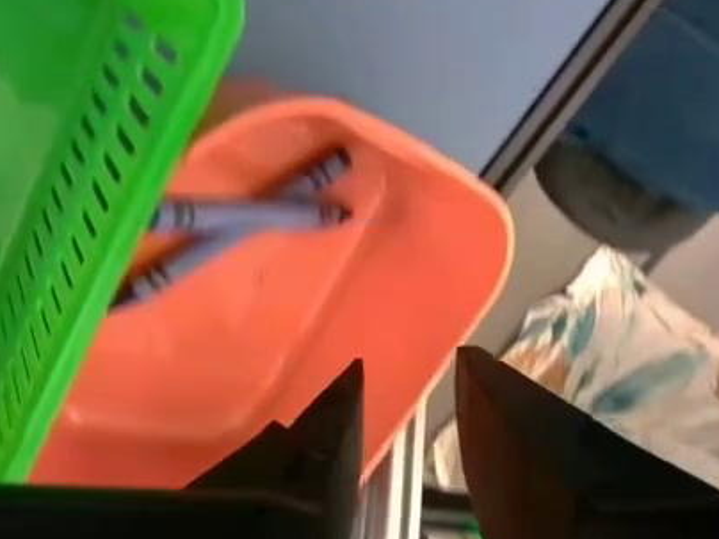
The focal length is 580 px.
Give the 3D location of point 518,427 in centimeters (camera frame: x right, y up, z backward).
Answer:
(2.0, -2.0, -7.3)

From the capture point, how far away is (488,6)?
0.19 m

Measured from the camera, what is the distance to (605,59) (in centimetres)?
22.7

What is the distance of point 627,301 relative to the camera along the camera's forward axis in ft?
5.74

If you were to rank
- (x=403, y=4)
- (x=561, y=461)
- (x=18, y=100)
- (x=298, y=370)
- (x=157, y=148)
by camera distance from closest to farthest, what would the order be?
1. (x=561, y=461)
2. (x=157, y=148)
3. (x=18, y=100)
4. (x=403, y=4)
5. (x=298, y=370)

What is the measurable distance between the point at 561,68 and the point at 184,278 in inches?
6.26

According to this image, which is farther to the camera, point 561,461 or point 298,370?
point 298,370

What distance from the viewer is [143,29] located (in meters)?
0.12

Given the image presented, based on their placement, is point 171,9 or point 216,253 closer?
point 171,9

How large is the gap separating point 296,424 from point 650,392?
182.0cm

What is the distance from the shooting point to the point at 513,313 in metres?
1.75

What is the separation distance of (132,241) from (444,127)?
5.13 inches

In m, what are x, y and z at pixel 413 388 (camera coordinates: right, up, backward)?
(0.017, -0.038, -0.183)

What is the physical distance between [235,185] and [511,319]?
166.8 centimetres

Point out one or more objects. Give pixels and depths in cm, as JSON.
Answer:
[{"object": "orange bin", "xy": [299, 321], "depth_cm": 21.8}]

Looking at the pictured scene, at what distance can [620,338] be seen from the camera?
5.690ft

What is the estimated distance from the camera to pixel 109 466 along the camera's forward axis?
0.633ft

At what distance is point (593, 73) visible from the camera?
0.23 m
